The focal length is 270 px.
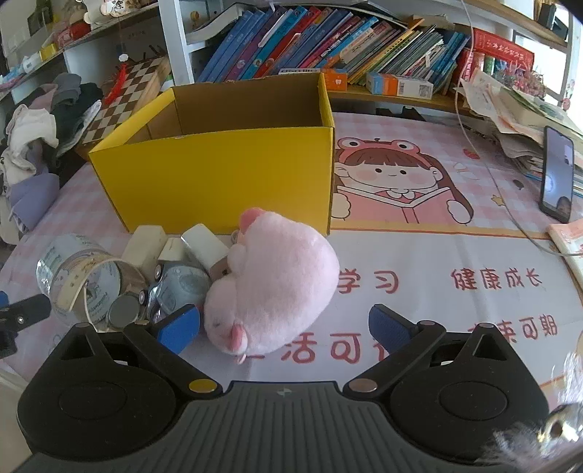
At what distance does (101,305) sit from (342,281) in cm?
23.8

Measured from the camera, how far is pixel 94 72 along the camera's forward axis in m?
0.591

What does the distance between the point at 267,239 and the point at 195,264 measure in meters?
0.088

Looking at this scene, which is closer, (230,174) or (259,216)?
(259,216)

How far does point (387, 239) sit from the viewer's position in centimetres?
26.7

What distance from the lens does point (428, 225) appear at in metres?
0.277

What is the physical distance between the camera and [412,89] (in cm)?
47.0

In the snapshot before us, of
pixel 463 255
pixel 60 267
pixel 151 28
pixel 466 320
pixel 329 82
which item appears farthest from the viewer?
pixel 151 28

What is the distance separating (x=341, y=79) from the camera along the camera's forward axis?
49.0 cm

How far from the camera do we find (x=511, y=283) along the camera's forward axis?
21.2 centimetres

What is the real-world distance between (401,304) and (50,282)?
0.296 metres

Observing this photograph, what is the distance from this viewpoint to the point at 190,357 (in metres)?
0.196

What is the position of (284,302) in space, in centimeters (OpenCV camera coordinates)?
(0.1, 3.7, 16.4)

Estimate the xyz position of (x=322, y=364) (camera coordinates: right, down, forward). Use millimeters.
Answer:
(30, 91, 188)

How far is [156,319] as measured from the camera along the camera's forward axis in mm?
189

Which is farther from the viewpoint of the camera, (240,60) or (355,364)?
(240,60)

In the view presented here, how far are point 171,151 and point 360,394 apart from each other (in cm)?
22.4

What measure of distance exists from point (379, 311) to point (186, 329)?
0.090 meters

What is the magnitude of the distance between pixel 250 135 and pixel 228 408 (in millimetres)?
189

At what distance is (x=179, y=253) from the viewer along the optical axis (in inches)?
9.38

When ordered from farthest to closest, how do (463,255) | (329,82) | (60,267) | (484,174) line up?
(329,82) > (484,174) > (463,255) > (60,267)

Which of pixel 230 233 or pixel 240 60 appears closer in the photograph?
pixel 230 233

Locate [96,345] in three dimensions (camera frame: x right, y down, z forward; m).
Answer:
(-0.056, 0.031, 0.063)
